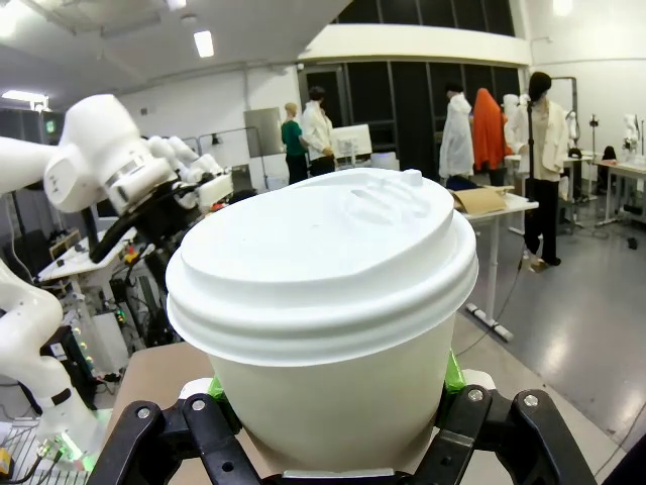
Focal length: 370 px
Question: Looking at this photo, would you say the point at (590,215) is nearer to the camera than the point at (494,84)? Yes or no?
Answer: yes

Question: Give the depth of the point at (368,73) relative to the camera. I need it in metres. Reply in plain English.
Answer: Estimated at 6.04 meters.

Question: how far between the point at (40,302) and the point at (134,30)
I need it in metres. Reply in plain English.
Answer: Around 2.88 meters, point to point.

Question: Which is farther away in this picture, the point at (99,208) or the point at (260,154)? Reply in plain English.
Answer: The point at (260,154), I'd say.

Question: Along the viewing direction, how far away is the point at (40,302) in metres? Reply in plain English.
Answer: Maybe 0.64 meters.

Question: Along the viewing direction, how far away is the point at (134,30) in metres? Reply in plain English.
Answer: Maybe 2.45 meters.

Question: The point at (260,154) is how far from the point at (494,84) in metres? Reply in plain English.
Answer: Estimated: 4.80 meters.

